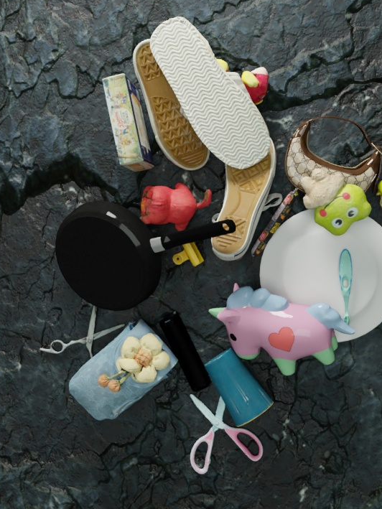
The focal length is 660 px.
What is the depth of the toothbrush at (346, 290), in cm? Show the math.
Opposite edges: (346, 249), (345, 322)
True size across the view ~ 12.6 cm
Size in the image = sqrt((346 - 345)**2 + (322 - 249)**2) = 73 px
Depth = focal length * true size / size in the image = 660 * 12.6 / 73 = 113.9 cm
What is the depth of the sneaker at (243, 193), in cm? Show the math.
Opposite edges: (270, 139), (248, 247)
True size across the view ~ 19.0 cm
Size in the image = sqrt((270 - 248)**2 + (247 - 139)**2) = 110 px
Depth = focal length * true size / size in the image = 660 * 19.0 / 110 = 114.0 cm
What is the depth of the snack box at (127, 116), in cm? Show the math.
Opposite edges: (117, 74), (138, 171)
True size across the view ~ 17.0 cm
Size in the image = sqrt((138 - 117)**2 + (171 - 74)**2) = 99 px
Depth = focal length * true size / size in the image = 660 * 17.0 / 99 = 113.3 cm
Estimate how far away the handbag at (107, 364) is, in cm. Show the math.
Opposite edges: (85, 410), (162, 341)
True size across the view ~ 18.5 cm
Size in the image = sqrt((162 - 85)**2 + (410 - 341)**2) = 103 px
Depth = focal length * true size / size in the image = 660 * 18.5 / 103 = 118.5 cm
